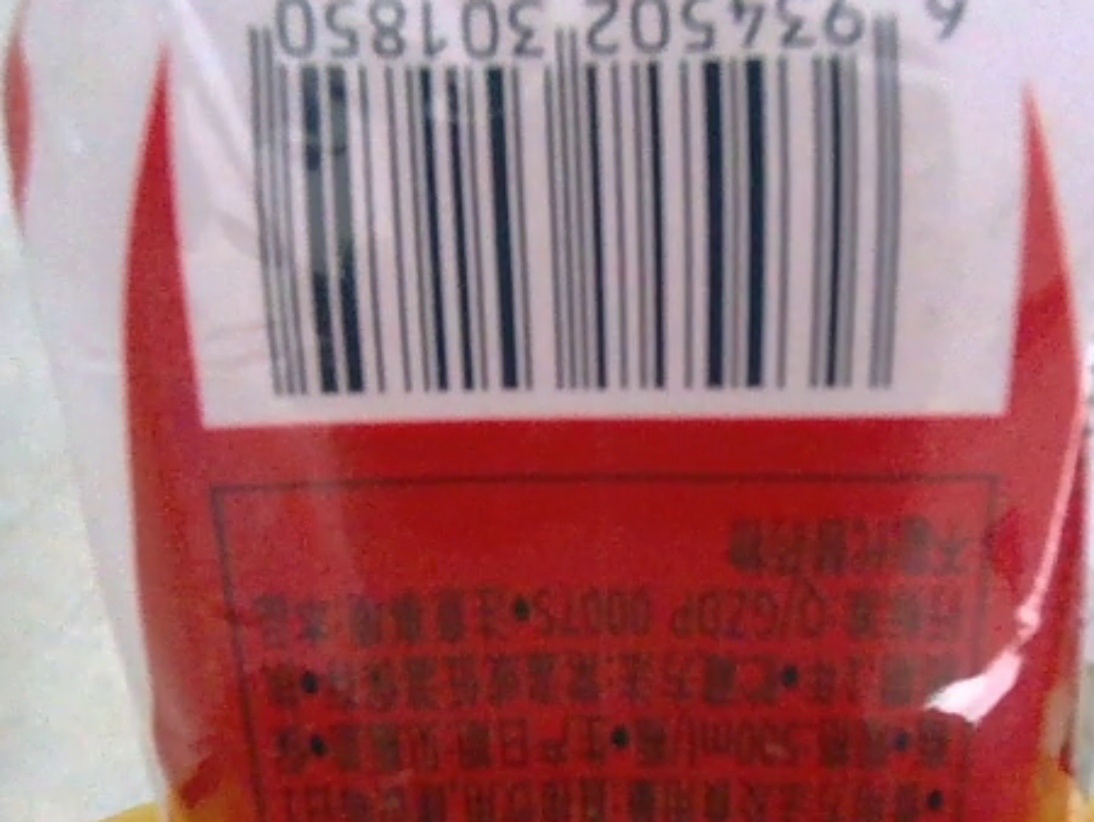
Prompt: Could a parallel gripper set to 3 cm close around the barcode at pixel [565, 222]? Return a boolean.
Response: true

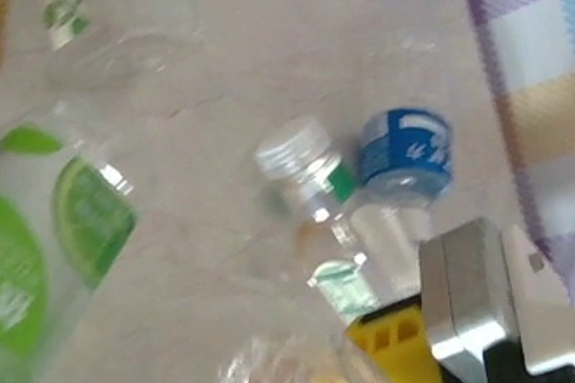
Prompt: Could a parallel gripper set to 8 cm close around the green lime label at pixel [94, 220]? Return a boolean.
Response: true

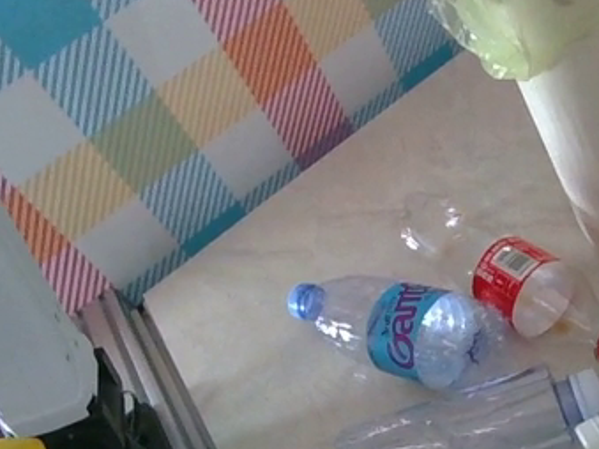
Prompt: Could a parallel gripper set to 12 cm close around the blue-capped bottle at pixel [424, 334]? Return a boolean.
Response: true

